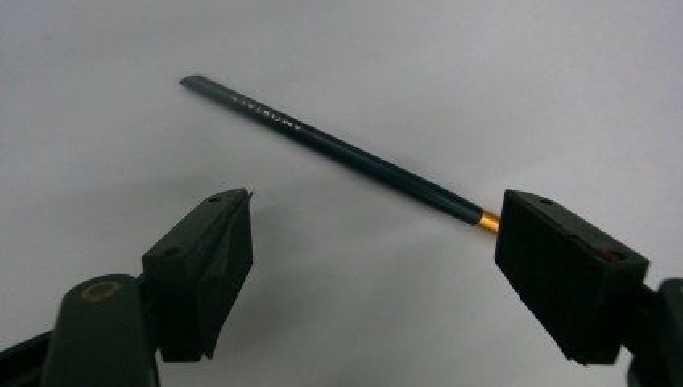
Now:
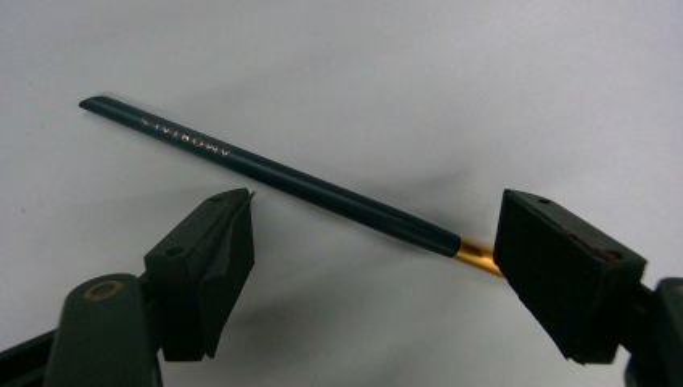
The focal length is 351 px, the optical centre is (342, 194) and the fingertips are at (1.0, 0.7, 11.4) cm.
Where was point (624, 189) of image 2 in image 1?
[609, 175]
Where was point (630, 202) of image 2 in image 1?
[614, 186]
